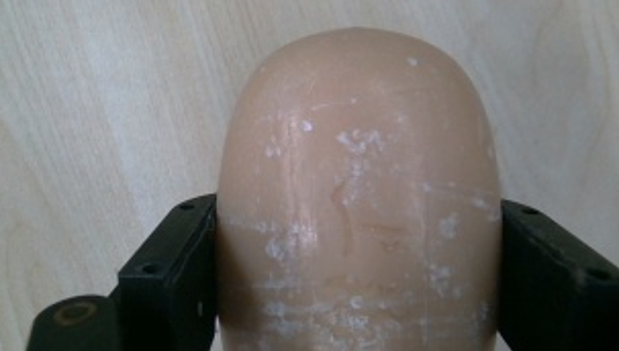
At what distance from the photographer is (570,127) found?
138 millimetres

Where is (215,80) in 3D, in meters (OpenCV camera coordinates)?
(-0.029, -0.029, 0.139)

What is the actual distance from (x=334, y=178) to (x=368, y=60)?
0.90 inches

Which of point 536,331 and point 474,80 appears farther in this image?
point 474,80

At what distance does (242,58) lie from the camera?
0.457ft

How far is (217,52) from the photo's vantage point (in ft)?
0.457

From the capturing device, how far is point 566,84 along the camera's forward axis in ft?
0.455

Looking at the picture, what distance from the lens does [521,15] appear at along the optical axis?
0.140 metres

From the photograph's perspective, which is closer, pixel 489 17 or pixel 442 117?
pixel 442 117

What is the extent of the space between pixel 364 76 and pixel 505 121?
0.256 ft

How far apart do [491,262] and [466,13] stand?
0.294ft

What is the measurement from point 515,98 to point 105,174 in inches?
5.10

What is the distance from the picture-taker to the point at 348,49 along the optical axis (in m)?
0.083

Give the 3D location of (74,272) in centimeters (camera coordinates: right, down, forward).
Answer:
(-7.3, 3.0, 13.6)

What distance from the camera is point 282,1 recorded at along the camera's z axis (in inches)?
5.52

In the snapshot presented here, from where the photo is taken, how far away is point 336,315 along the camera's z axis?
73 millimetres

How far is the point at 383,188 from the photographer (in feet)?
0.246

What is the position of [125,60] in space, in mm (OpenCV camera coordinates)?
(-57, -36, 139)

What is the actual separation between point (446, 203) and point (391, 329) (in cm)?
2.4

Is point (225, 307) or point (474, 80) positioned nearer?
point (225, 307)
